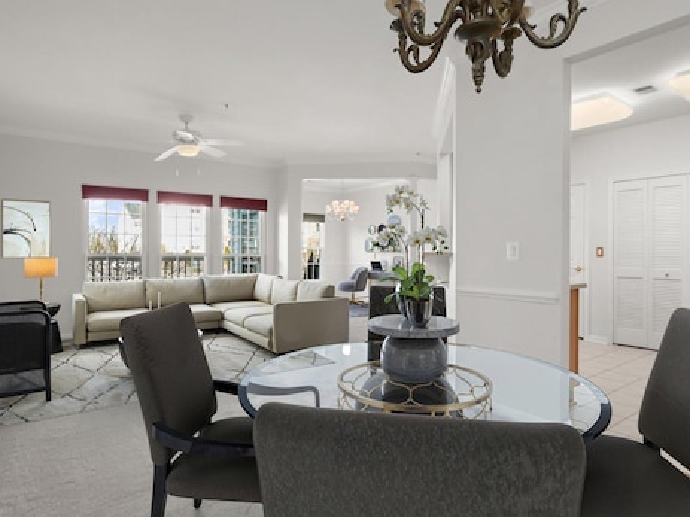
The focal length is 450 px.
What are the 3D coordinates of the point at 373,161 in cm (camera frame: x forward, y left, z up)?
(721, -46, 159)

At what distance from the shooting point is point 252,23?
293 cm

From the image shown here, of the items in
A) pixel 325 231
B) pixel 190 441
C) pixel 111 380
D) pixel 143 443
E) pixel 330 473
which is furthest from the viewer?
pixel 325 231

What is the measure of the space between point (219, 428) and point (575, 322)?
118 inches

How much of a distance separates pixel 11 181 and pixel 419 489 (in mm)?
6517

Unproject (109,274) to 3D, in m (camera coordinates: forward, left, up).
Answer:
(6.31, 3.31, -0.22)

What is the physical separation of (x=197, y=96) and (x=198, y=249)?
318 cm

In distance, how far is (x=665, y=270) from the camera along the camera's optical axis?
504cm

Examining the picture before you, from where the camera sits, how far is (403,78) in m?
3.88

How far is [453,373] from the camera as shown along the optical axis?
5.98 ft

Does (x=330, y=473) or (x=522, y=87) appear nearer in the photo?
(x=330, y=473)

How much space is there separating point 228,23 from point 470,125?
1.80m

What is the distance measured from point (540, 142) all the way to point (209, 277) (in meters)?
4.91

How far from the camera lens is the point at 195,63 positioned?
358cm

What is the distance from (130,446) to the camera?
2.72 meters

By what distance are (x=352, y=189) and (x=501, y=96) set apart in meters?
8.17

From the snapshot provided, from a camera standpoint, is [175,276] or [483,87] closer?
[483,87]

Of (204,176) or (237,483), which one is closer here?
(237,483)

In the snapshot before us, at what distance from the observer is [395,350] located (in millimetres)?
1528

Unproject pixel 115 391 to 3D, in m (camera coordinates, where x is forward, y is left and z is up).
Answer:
(3.74, 1.89, -1.09)

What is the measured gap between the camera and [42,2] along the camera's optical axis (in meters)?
2.69

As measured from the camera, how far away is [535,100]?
9.23ft

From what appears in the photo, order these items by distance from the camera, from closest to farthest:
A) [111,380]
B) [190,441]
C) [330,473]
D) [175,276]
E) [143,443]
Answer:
[330,473], [190,441], [143,443], [111,380], [175,276]
